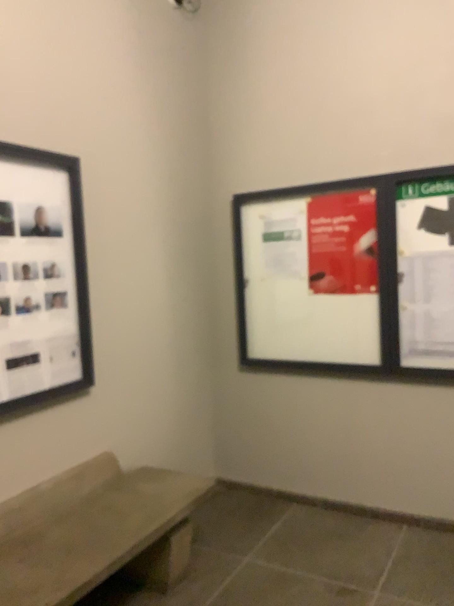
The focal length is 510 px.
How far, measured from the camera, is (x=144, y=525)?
84.8 inches

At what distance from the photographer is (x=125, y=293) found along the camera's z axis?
113 inches

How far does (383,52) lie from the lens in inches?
111

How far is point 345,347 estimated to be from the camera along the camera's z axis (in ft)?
10.1

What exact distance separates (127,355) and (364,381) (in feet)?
4.55

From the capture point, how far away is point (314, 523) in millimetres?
2949

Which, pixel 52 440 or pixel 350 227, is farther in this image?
pixel 350 227

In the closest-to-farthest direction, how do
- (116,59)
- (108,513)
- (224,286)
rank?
1. (108,513)
2. (116,59)
3. (224,286)

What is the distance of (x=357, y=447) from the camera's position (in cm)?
307

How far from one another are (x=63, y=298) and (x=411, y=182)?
1931mm

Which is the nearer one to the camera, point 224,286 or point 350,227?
point 350,227

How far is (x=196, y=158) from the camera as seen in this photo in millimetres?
3494

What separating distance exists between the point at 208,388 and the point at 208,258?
90 centimetres

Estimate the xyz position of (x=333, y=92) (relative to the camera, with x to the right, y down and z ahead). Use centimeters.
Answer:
(63, -119, 298)

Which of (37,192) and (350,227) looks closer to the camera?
(37,192)

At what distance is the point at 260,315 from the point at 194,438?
965 mm

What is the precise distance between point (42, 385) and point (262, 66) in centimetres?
230

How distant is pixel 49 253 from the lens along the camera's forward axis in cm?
237

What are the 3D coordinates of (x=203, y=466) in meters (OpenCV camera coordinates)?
(-0.16, 1.18, 3.54)

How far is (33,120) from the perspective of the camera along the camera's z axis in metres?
2.31

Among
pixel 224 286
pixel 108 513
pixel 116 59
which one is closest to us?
pixel 108 513

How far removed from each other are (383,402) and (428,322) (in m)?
0.54

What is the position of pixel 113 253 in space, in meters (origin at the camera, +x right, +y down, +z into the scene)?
(-0.61, -0.24, 2.79)
